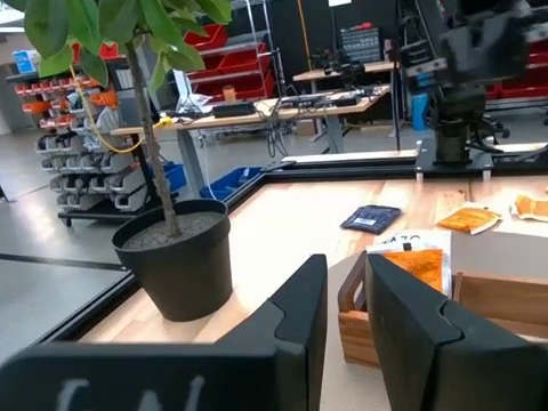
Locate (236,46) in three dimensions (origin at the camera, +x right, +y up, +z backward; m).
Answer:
(-0.395, 1.753, -4.135)

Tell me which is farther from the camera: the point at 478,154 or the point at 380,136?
the point at 380,136

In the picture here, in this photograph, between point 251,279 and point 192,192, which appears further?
point 192,192

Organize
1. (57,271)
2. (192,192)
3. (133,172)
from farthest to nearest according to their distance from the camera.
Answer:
(192,192)
(133,172)
(57,271)

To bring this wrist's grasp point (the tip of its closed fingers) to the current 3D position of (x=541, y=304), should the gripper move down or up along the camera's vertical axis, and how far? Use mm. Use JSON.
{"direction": "down", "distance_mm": 56}

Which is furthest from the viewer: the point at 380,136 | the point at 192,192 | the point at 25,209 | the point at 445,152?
the point at 25,209

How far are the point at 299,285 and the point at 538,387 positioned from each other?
0.05 metres

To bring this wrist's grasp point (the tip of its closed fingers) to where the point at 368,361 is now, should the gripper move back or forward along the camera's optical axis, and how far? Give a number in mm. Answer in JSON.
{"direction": "forward", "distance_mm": 174}

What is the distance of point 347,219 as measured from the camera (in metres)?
0.53

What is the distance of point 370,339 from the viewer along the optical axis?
10.73 inches

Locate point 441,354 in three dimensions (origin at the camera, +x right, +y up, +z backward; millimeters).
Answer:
(26, -23, -54)

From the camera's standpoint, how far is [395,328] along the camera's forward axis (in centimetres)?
7.5

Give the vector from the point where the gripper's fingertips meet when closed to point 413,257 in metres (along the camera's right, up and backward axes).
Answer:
(0.089, -0.021, -0.174)

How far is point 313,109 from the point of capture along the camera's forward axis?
6.618 feet

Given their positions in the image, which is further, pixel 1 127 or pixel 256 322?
pixel 1 127

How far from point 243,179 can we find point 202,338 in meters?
2.80

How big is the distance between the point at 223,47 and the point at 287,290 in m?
4.56

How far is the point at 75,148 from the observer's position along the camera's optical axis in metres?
2.91

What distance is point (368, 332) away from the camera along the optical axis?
271mm

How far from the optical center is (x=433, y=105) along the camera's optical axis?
57.9cm

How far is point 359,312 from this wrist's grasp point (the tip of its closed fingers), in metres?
0.18

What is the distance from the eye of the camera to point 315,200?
2.089 ft

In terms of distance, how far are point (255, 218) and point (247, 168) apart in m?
2.81

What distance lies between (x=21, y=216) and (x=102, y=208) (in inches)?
56.69

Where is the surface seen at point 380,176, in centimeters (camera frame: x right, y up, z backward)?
(19.9, 5.4, -67.0)

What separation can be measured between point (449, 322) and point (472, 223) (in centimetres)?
44.9

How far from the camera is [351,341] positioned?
284 mm
